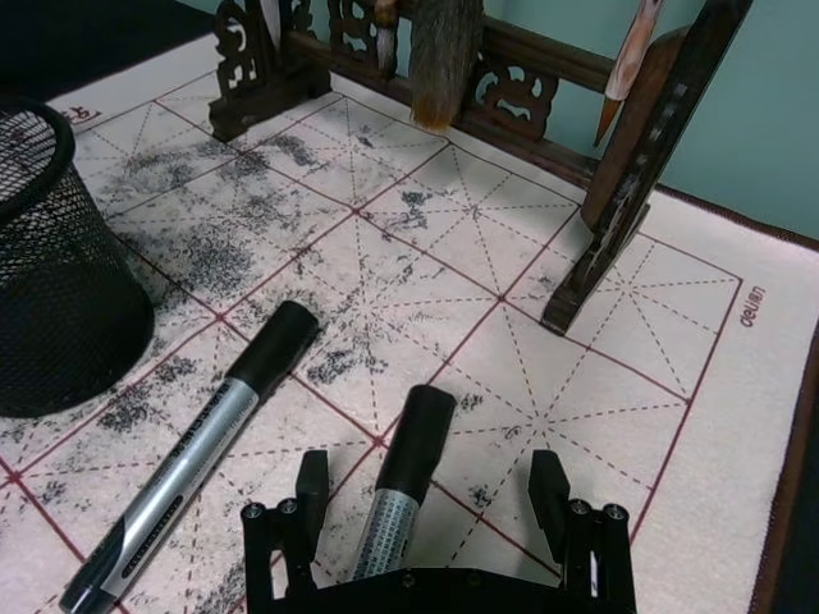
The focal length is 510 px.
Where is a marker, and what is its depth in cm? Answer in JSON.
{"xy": [100, 582], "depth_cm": 15.9}
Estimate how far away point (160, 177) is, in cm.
31.0
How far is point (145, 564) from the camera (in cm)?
17.6
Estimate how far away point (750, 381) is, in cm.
23.5
